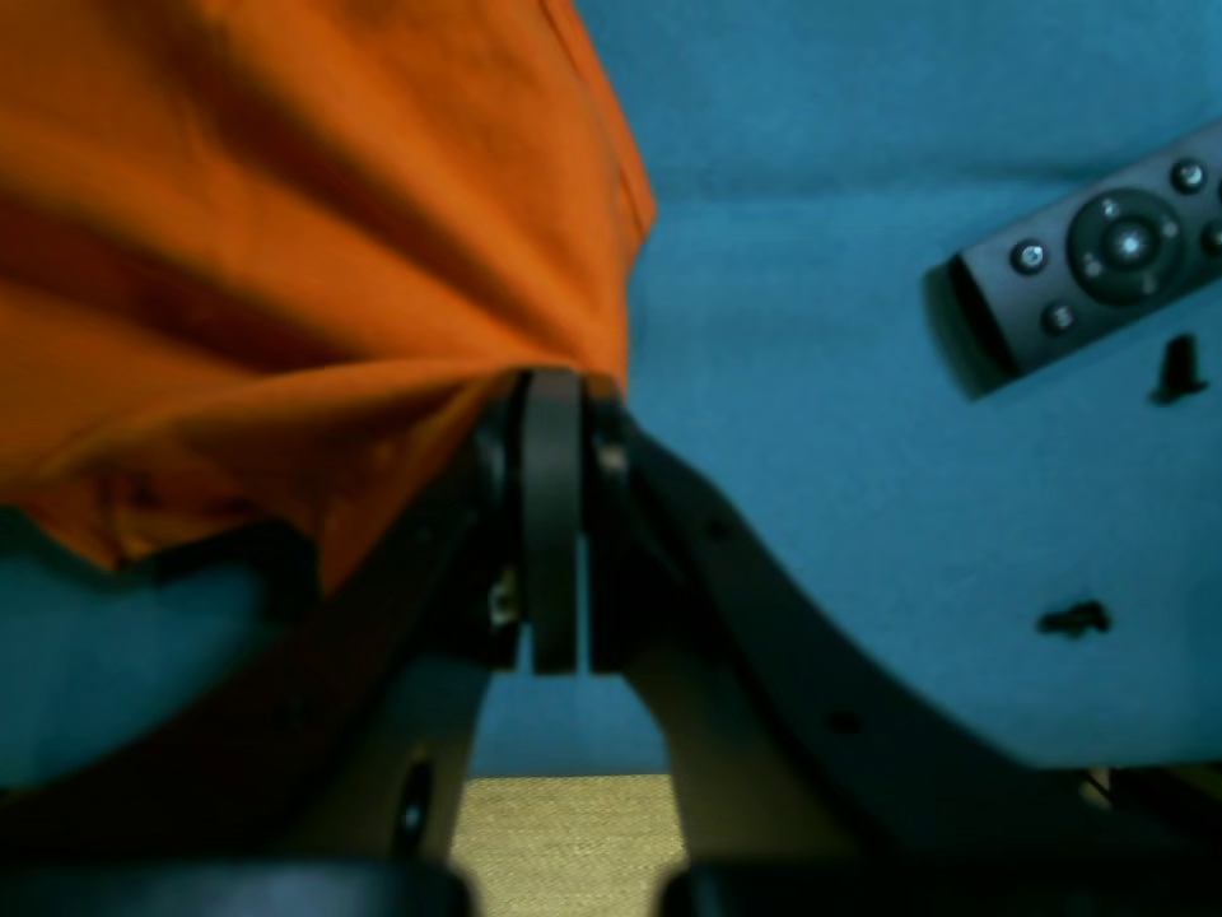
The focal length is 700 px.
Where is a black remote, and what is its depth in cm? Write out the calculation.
Position in the image: (1081, 269)
Endpoints: (1152, 156), (1213, 277)
Span in pixels = √((1213 - 1152)² + (277 - 156)²) = 136 px
Actual span ≈ 3.7 cm
Depth = focal length × actual span / span in pixels = 700 × 3.7 / 136 = 19.0 cm
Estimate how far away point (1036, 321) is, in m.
0.188
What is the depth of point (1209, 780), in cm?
20.7
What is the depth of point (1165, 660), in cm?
20.4
